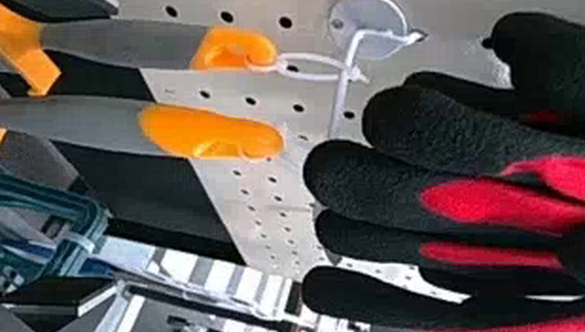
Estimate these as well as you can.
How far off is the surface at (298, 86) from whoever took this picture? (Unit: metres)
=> About 0.22 metres
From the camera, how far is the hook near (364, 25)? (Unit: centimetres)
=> About 17 centimetres
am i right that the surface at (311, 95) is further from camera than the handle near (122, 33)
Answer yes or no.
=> Yes
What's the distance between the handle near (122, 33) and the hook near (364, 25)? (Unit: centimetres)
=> About 10 centimetres
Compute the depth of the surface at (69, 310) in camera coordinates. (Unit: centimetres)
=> About 13 centimetres
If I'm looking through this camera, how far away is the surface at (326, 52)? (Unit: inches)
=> About 7 inches
